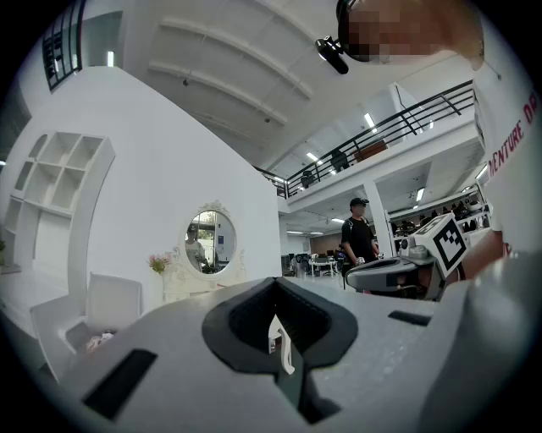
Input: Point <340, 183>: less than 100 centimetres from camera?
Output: No.
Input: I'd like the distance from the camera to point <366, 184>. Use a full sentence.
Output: The distance between the lens and point <366, 184> is 234.7 centimetres.
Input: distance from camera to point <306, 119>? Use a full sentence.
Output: Along the camera's viewing axis, point <306, 119> is 395.5 centimetres out.
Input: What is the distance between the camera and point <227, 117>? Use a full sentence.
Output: In camera coordinates, point <227, 117> has a depth of 399.8 centimetres.
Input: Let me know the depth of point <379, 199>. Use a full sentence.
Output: Point <379, 199> is at a depth of 211.1 centimetres.
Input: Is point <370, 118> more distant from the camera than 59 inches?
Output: Yes.
